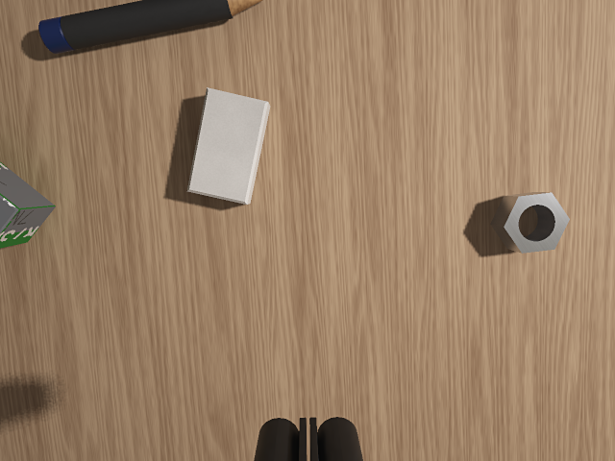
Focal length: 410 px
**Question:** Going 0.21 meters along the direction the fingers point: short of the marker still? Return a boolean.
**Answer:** False

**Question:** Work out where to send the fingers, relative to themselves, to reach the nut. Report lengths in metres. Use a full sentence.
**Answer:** In the tool frame, the nut is offset from the fingertips by 0.138 meters right, 0.050 meters up and 0.128 meters forward.

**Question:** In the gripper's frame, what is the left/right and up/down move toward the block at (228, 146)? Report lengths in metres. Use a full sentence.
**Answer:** Depth aside, aligning with the block at (228, 146) needs a move of 0.042 meters left and 0.095 meters up.

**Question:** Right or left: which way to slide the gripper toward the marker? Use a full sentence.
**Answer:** To center on the marker, the arm must translate left.

